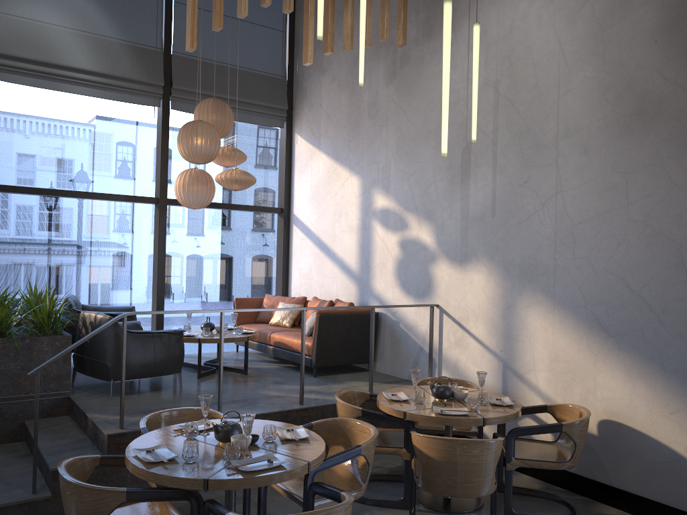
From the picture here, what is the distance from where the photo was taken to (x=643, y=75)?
173 inches

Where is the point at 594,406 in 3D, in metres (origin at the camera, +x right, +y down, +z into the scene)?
(1.97, 1.16, 4.66)

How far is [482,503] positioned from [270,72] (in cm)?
642

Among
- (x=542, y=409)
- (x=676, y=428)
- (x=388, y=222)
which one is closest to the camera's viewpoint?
(x=676, y=428)

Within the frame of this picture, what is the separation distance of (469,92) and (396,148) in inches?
45.6

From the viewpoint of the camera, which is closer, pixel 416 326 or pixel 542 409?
pixel 542 409

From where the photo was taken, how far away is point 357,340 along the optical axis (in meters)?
6.69

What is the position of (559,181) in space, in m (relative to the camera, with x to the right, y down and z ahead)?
(1.81, -0.64, 4.97)

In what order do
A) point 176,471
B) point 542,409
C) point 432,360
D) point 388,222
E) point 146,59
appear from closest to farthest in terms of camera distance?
point 176,471 → point 542,409 → point 432,360 → point 388,222 → point 146,59

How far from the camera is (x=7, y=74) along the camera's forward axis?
6.68 m

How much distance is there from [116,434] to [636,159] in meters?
4.30

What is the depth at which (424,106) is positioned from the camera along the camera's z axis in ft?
20.9

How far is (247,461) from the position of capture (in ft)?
9.99

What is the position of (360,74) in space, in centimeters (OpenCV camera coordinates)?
(14, -148, 480)

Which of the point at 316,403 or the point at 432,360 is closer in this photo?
the point at 316,403

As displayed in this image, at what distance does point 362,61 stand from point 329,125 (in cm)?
314

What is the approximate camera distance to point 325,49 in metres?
5.82

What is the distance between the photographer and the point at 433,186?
6.22m

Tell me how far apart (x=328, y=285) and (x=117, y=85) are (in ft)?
11.9

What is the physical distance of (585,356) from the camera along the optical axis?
4.74 m

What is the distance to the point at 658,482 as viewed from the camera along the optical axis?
167 inches

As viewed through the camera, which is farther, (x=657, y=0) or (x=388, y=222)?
(x=388, y=222)

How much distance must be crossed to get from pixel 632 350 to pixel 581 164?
1.51 metres
